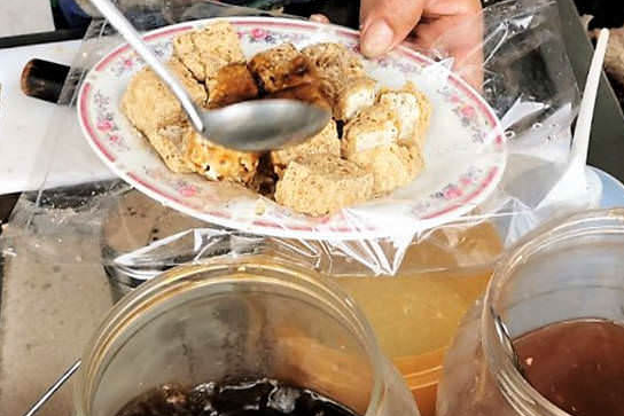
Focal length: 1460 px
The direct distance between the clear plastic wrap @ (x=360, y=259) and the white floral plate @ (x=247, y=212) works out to 6.6 cm.
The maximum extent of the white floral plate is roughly 23.7 cm.
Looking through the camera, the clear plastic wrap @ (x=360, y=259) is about 74.2 cm away.
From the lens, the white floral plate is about 76.5 cm away.
